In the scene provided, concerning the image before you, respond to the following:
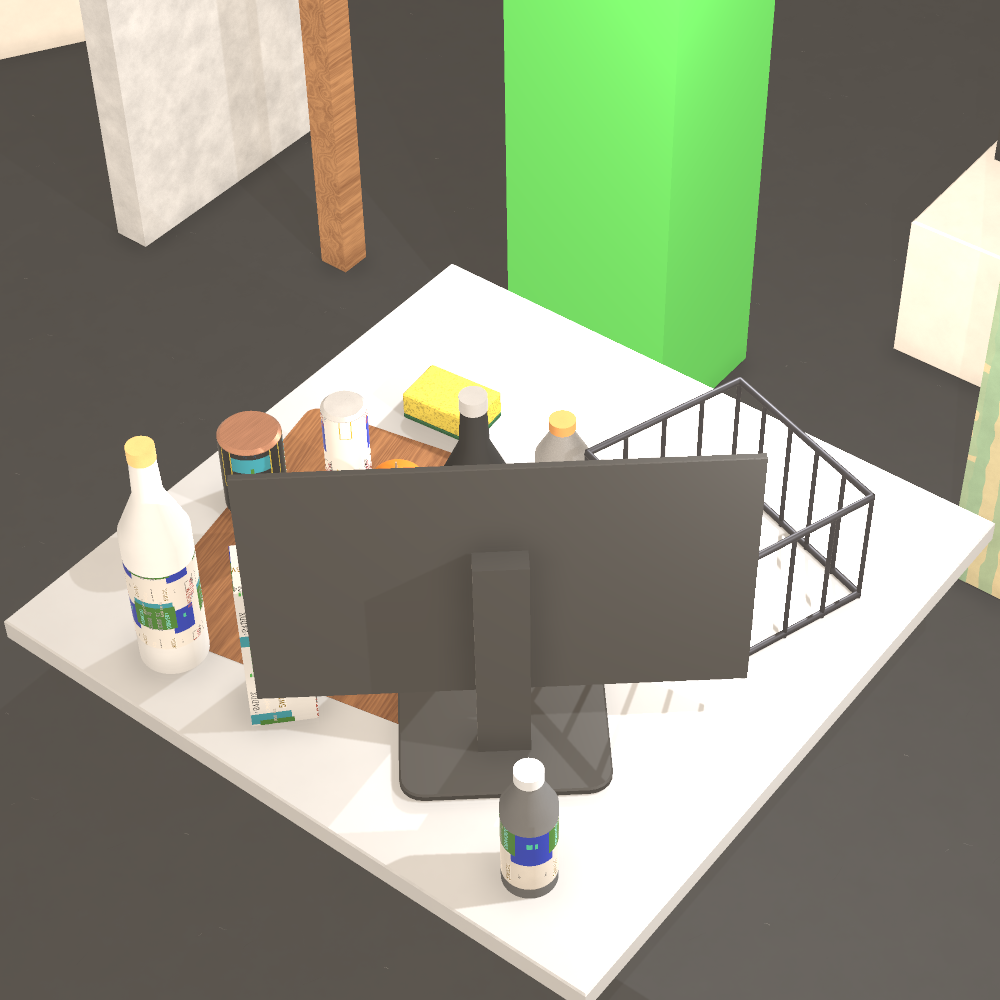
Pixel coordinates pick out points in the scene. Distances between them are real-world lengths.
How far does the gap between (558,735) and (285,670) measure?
0.973 feet

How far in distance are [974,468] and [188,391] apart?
1.382 meters

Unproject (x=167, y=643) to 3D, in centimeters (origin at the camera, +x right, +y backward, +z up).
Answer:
(-35.4, -235.9, -15.3)

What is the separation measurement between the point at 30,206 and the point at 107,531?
0.929 m

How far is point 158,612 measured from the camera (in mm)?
2325

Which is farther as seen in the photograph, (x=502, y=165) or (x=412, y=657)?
(x=502, y=165)

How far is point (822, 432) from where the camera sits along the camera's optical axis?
3.805 meters

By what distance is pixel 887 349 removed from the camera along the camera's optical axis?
12.986 feet

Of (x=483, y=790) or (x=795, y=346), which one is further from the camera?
(x=795, y=346)

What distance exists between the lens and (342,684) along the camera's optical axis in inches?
88.75

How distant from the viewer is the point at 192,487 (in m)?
2.601

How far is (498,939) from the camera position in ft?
7.041

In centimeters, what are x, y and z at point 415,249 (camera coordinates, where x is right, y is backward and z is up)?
(-15.9, -418.5, 47.2)

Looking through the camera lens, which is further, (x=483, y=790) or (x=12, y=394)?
(x=12, y=394)

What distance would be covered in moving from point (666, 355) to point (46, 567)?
107.2 centimetres

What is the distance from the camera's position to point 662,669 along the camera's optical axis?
225.9 cm

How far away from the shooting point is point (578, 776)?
89.47 inches
